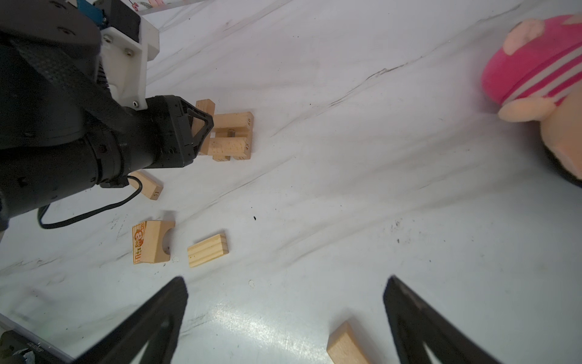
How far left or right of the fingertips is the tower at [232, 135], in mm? left: 83 mm
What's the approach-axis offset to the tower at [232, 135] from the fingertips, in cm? roughly 27.6 cm
